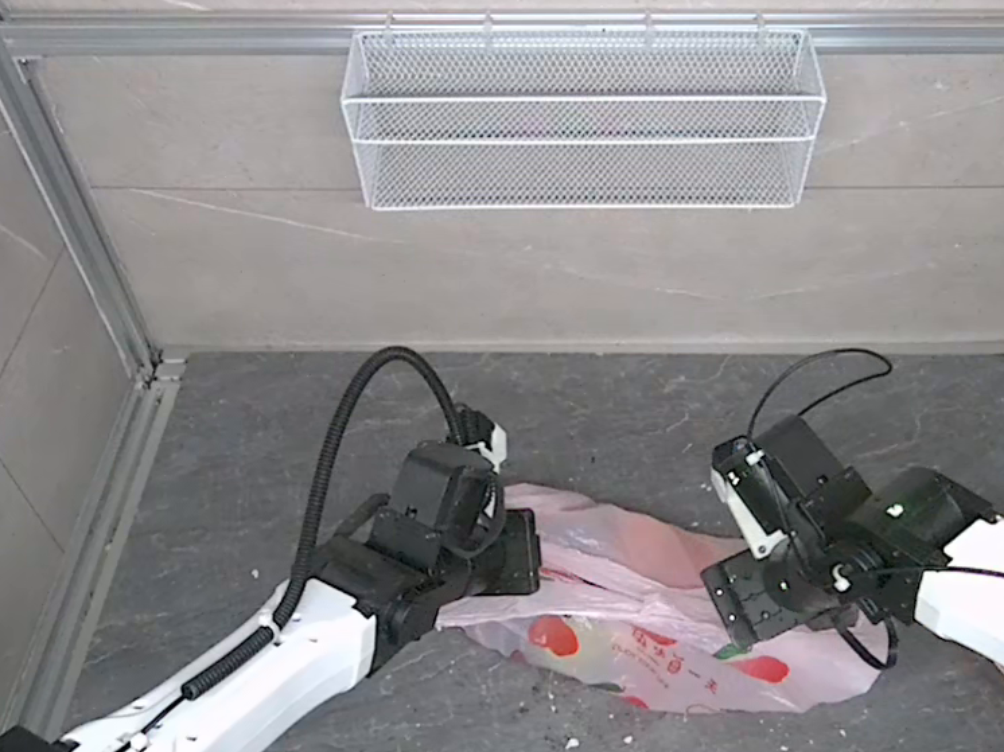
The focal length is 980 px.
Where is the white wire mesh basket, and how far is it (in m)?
(649, 93), 0.938 m
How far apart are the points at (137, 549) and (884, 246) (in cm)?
90.4
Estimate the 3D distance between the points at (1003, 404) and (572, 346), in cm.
53.0
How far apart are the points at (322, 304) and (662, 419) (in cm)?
44.2
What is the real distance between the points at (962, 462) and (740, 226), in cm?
37.3
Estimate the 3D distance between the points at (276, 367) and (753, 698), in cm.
71.7
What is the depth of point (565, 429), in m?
1.157
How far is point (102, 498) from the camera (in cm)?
114.8
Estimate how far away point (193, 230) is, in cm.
112.8
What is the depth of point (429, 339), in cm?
123.6
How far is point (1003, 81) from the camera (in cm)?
99.8
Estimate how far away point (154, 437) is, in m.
1.169
